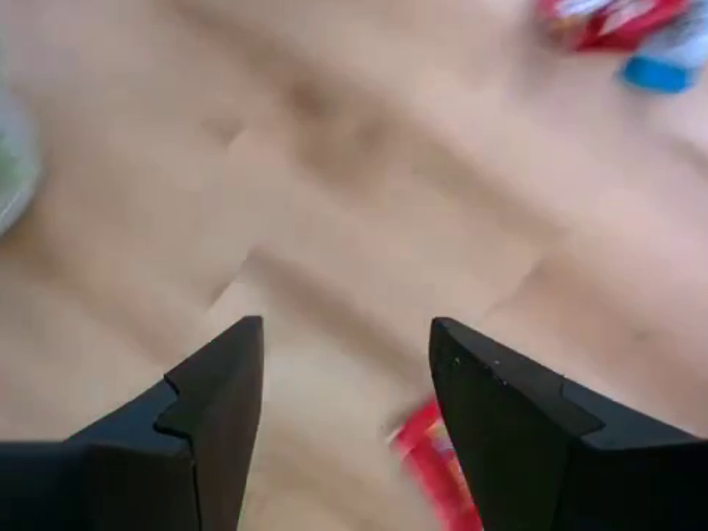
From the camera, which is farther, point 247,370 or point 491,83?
point 491,83

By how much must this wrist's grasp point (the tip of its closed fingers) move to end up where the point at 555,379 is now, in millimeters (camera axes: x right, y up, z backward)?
(30, 0, 31)

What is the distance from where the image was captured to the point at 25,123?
25.4 cm

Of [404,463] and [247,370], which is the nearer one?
[247,370]

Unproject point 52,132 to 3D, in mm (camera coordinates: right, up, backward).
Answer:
(-171, 76, -256)

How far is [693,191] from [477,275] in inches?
4.79

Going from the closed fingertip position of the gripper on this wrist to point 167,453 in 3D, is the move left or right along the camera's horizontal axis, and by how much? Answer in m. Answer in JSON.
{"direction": "left", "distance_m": 0.022}

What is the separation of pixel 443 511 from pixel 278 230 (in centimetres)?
16.9

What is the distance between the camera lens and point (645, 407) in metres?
0.262

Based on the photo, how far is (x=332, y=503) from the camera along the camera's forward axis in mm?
256

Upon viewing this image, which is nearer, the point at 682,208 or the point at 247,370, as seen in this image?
the point at 247,370

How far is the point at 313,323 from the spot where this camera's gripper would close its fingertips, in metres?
0.151

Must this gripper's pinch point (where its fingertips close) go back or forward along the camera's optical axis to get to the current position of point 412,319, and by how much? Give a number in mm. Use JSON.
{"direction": "forward", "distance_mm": 150}

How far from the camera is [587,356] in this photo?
262mm

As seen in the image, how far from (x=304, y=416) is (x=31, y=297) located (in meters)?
0.166

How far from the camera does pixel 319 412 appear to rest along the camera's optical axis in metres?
0.257

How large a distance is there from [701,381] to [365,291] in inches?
7.11

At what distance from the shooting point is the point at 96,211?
25.6 cm

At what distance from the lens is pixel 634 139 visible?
0.869 ft

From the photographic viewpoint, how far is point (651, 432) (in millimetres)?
64

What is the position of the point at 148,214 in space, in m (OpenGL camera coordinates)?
(-0.114, 0.028, -0.257)

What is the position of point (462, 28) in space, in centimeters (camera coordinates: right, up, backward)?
(5.8, 12.9, -26.4)

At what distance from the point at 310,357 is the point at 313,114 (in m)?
0.132

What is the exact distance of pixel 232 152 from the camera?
25.9 centimetres

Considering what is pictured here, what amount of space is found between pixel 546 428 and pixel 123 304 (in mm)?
242
